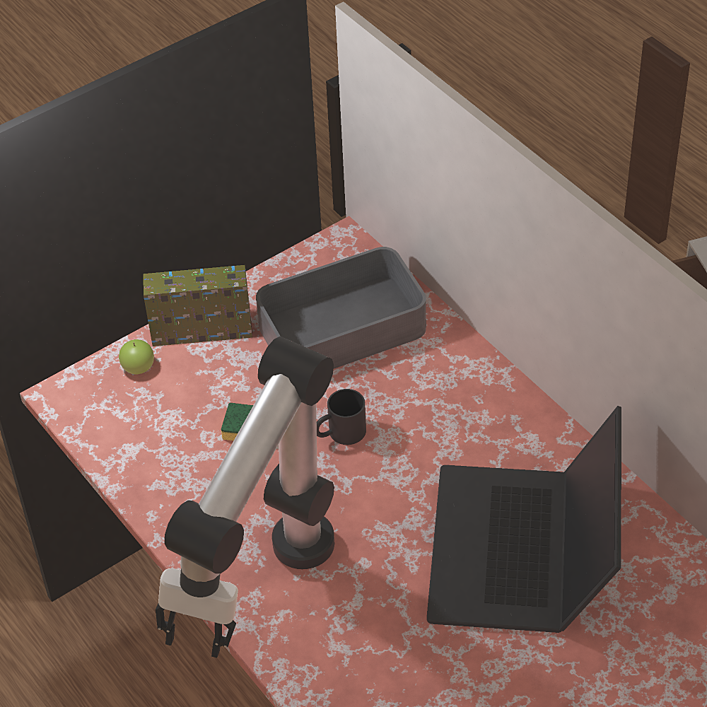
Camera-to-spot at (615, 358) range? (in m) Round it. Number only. 3.2
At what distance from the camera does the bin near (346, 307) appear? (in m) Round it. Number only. 3.6
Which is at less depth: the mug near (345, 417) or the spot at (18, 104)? mug near (345, 417)
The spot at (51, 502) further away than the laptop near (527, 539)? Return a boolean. true
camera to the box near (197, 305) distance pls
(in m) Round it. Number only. 3.5
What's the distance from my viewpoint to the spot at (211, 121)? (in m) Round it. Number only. 3.6
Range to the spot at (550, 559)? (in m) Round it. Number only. 3.2
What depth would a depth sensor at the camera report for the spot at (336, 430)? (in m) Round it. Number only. 3.4
